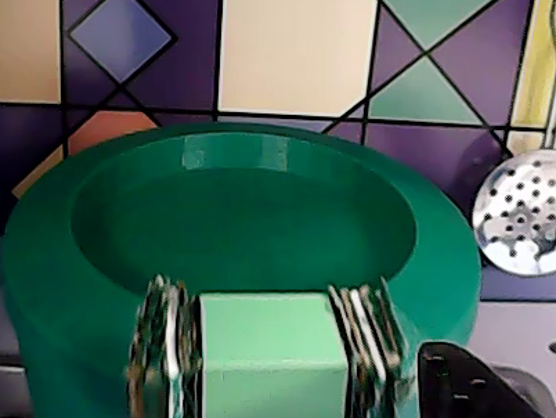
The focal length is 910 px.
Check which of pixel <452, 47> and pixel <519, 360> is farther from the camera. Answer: pixel <519, 360>
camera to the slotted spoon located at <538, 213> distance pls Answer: 34.5 cm
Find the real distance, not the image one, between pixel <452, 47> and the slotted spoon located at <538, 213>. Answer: 7.4 cm
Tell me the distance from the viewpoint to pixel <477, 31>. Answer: 32.2 cm
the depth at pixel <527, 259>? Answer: 35.1 cm
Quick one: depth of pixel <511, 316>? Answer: 39.6 cm
